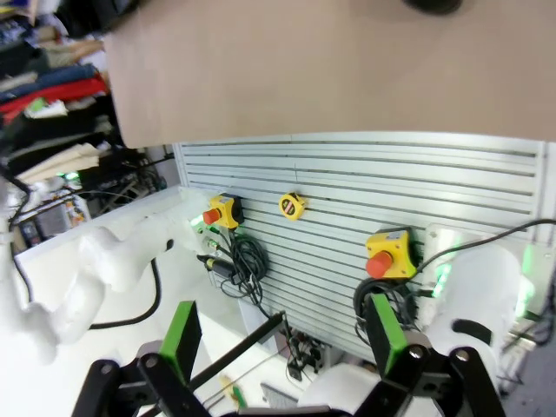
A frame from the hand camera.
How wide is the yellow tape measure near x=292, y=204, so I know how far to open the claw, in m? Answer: approx. 0.060 metres
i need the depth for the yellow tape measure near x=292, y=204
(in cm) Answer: approx. 71.2 centimetres
